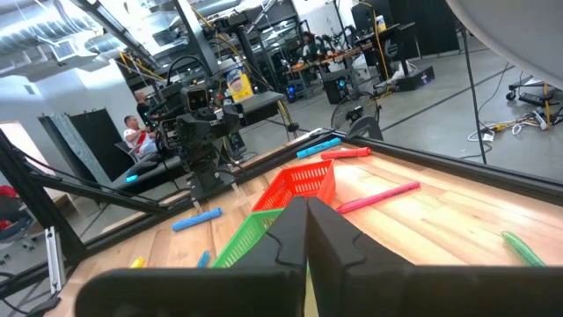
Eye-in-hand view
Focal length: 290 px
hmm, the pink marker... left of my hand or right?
right
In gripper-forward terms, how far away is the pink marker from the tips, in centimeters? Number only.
30.7
